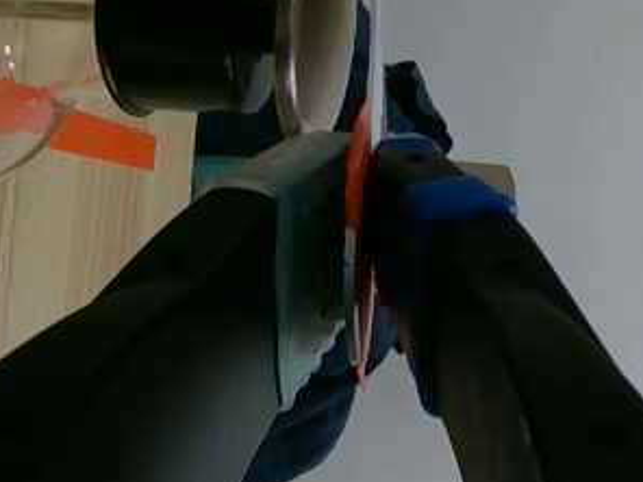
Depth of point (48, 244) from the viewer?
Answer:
38.5 centimetres
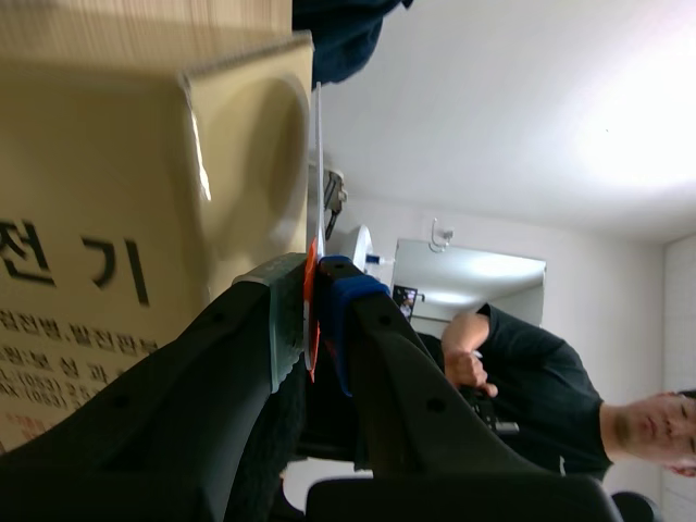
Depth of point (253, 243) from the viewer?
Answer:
13.8 centimetres
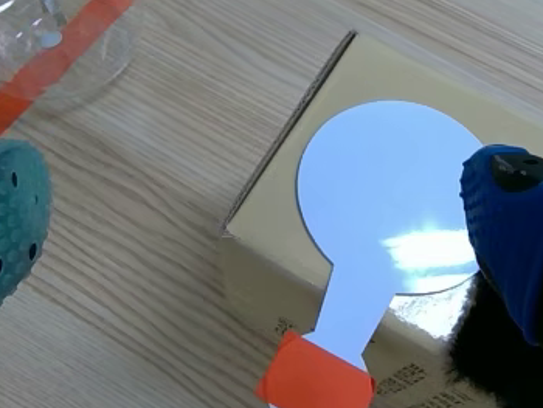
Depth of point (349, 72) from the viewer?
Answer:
22.0 centimetres
